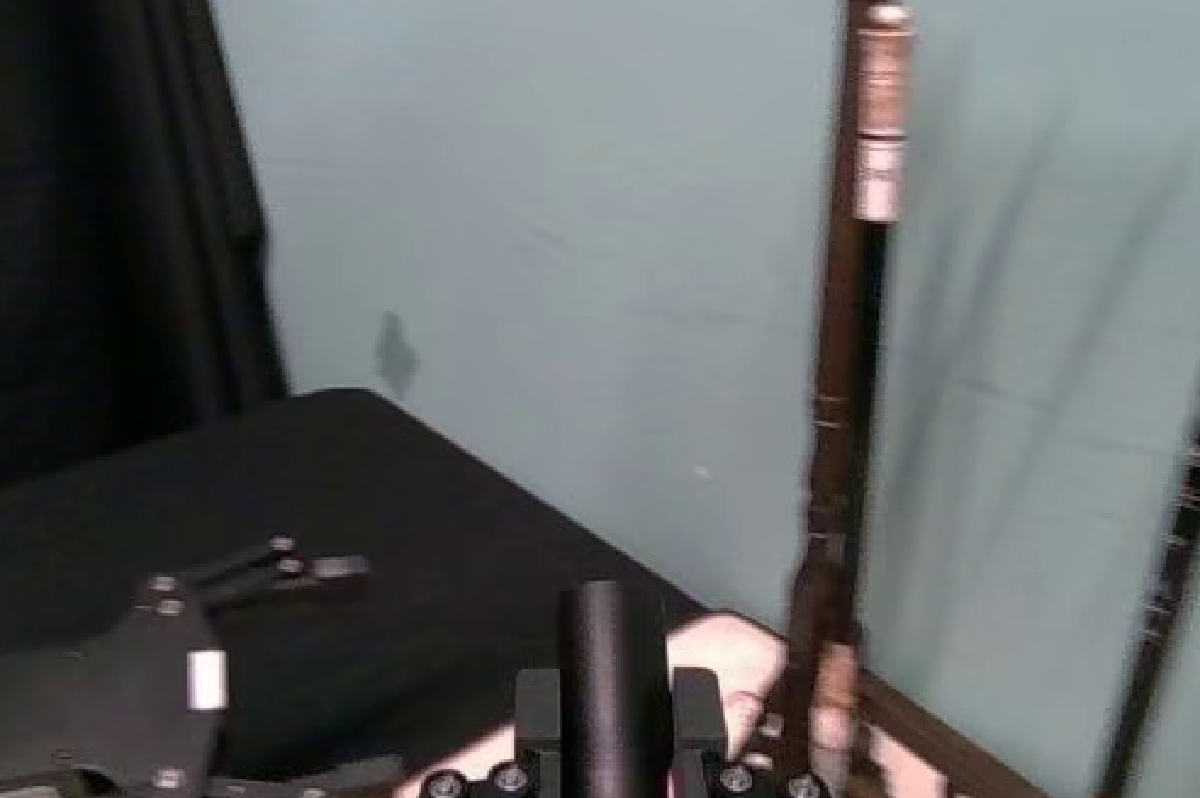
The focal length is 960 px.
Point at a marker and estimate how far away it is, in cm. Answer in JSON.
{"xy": [619, 716], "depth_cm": 15.4}
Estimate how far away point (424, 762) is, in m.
0.433
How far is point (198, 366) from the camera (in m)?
0.901
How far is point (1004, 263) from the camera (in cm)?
34.1
